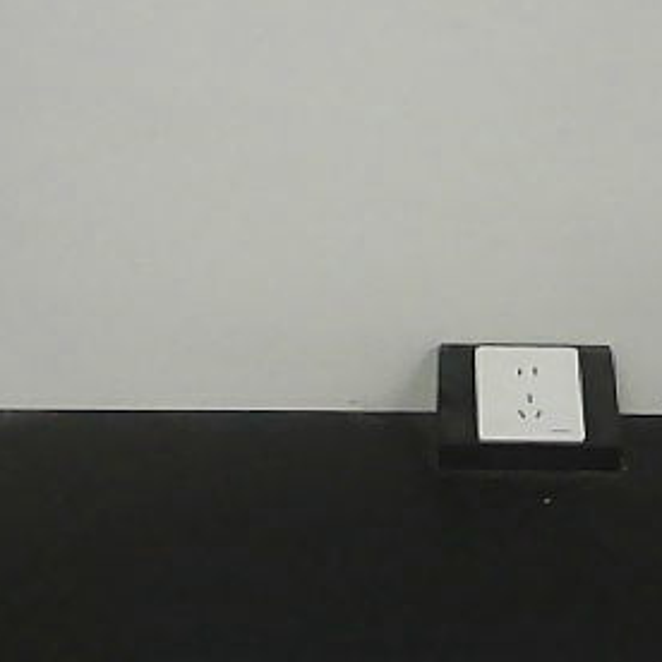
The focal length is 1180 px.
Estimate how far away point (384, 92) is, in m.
0.913
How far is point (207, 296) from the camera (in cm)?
98.4
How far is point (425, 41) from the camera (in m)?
0.895
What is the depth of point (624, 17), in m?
0.885
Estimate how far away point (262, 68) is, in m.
0.906
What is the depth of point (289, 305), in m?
0.989
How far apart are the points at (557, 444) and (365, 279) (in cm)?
20.8
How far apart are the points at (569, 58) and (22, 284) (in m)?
0.482
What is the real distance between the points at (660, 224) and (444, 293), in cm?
18.4
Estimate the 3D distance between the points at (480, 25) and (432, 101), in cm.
6.9
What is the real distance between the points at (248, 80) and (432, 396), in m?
0.312
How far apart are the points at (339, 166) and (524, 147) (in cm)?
14.7
